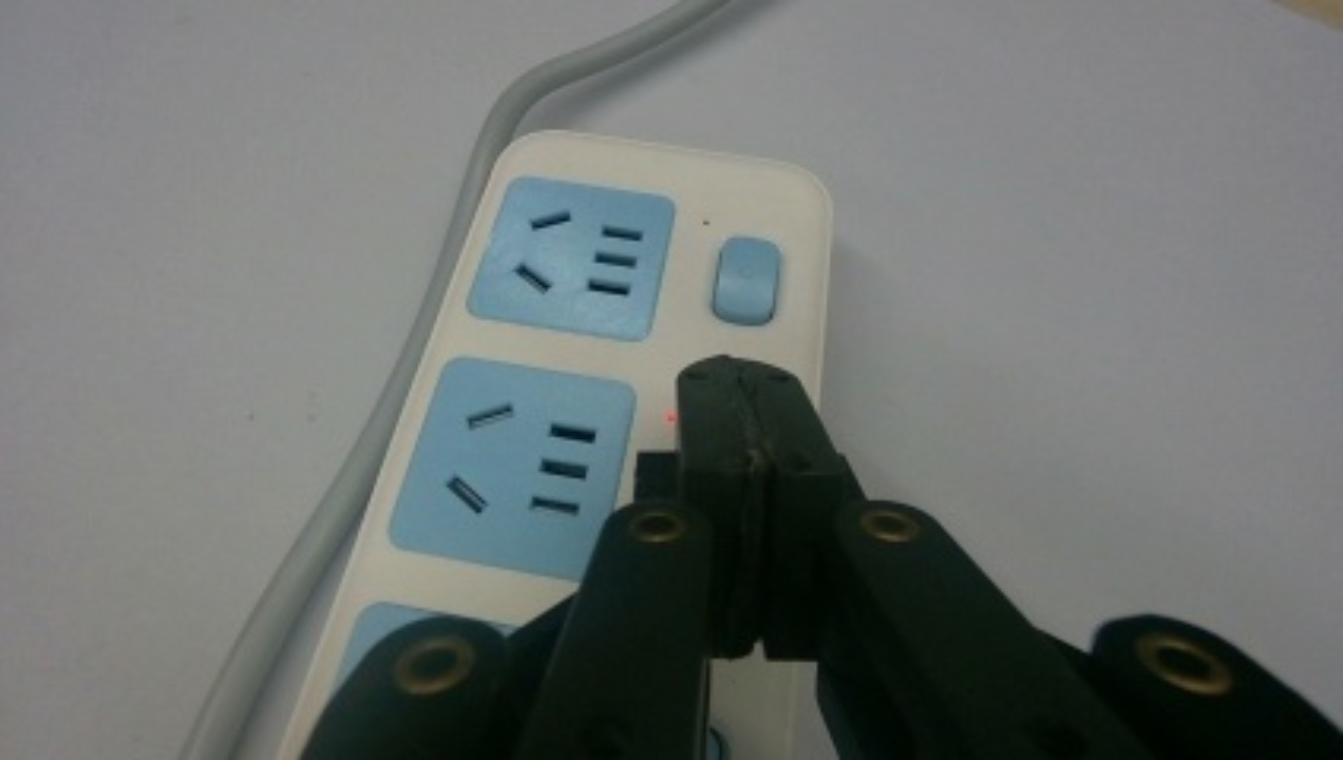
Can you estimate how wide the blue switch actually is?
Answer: It measures about 1.1 cm.
